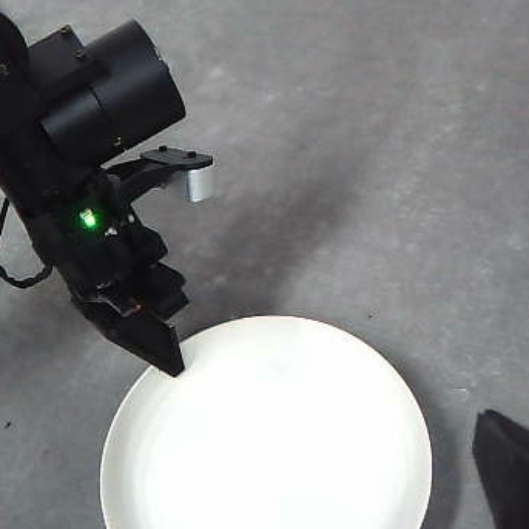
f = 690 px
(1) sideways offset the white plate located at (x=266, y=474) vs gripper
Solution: 3.0 cm right, approximately.
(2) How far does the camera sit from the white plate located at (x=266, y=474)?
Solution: 44.7 cm or so.
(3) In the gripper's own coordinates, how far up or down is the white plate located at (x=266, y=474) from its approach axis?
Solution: Offset is 21.4 cm down.
